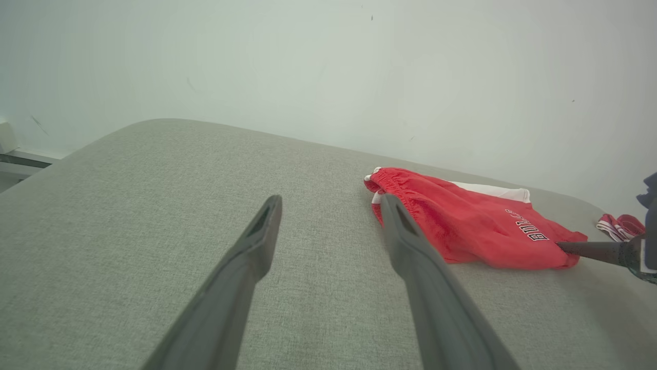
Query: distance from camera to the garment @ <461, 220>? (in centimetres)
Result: 26.4
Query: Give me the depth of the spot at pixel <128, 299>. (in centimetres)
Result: 18.7
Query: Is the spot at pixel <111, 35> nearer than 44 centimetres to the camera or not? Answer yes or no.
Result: No
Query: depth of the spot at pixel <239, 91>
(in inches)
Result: 24.5
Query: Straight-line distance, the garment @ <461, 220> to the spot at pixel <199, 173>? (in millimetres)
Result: 319
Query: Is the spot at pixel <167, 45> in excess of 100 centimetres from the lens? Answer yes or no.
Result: No
